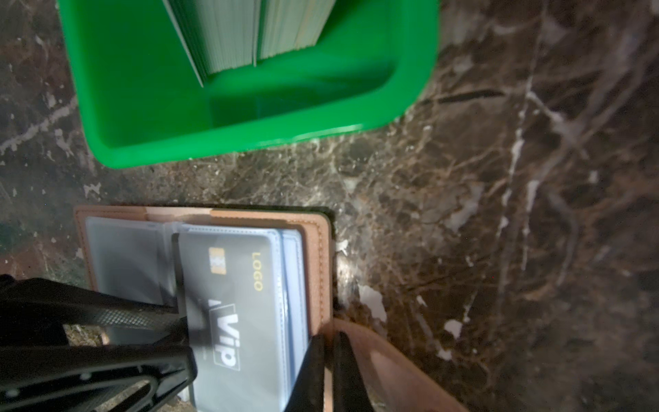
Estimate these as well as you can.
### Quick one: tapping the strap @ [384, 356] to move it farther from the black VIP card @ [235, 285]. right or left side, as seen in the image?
left

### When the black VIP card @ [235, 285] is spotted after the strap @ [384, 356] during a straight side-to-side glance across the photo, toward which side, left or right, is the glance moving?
left

